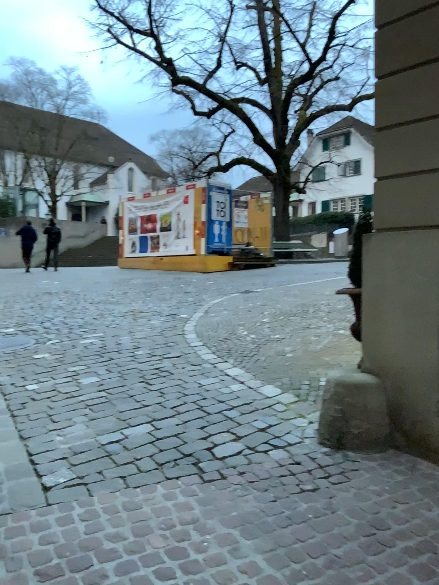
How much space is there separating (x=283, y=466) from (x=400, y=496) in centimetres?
64

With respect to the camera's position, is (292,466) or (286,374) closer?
(292,466)

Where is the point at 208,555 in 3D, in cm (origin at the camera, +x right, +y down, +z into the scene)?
(-4, 112, 202)

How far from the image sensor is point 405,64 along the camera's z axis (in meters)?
2.94

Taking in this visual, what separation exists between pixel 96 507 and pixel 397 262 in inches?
86.5

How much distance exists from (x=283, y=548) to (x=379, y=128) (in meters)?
2.47

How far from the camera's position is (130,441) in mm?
3068

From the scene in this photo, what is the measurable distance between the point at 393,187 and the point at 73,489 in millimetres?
2540

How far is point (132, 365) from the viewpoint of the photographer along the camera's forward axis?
472cm

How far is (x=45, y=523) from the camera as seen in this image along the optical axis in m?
2.18

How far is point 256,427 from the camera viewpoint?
133 inches

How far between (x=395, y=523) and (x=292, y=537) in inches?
20.0

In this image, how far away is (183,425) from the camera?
337cm

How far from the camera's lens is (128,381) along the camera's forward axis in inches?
167

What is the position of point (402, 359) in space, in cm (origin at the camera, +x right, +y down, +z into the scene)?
(114, 45, 301)

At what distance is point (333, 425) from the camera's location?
123 inches

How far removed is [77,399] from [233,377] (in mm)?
1422

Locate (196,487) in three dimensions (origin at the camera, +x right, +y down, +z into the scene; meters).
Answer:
(-0.12, 1.06, 2.56)

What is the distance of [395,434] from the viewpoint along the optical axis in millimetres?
3080
